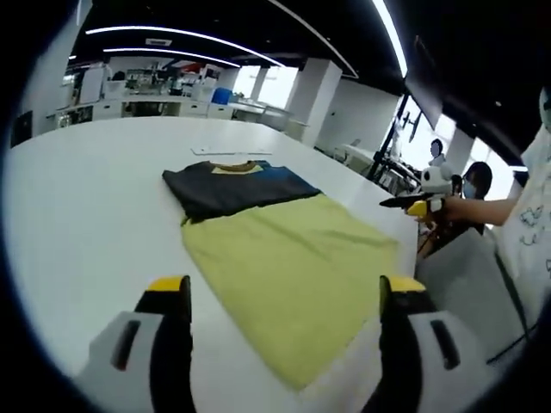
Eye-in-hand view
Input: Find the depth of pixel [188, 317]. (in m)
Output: 0.07 meters
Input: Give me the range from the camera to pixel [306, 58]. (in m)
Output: 3.98 meters
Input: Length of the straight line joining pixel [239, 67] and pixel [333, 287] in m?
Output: 7.86 meters
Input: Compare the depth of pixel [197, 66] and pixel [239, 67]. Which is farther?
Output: pixel [239, 67]
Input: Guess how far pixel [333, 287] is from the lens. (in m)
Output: 0.21 meters
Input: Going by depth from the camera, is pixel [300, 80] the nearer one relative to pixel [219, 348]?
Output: no
